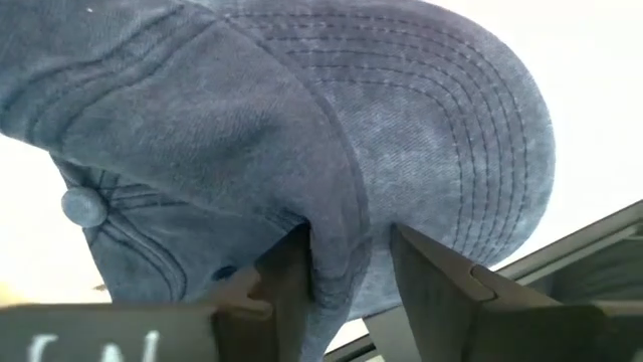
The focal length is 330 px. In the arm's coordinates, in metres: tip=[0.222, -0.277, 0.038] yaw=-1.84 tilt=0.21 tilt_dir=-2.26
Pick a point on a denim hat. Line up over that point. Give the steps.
Denim hat: at (235, 119)
Where the gripper would land: (352, 237)
Error right in the image ≈ -0.036 m
Error up in the image ≈ 0.039 m
Image right, in the arm's axes = (cos(yaw), sin(yaw)) = (cos(-1.84), sin(-1.84)) = (-0.266, -0.964)
Image up, in the arm's axes = (-sin(yaw), cos(yaw)) = (0.964, -0.266)
Move = error right · image right + error up · image up = -0.036 · (-0.266, -0.964) + 0.039 · (0.964, -0.266) = (0.047, 0.024) m
Target = tip + move = (0.222, -0.277) + (0.047, 0.024) = (0.269, -0.253) m
Length of the move = √(0.047² + 0.024²) = 0.053 m
Already lined up (within 0.02 m)? 0.053 ≥ 0.02, so no
